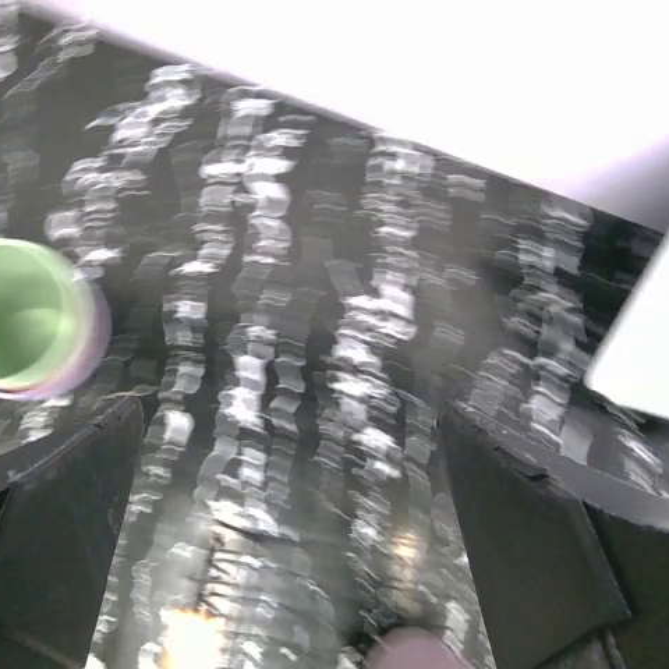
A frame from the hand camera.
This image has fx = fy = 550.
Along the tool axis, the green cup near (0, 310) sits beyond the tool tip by 15.4 centimeters.
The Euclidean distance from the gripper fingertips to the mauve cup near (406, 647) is 35.8 centimeters.
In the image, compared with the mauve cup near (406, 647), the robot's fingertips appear higher.
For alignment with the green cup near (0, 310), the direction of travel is left.
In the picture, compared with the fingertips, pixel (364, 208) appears higher.
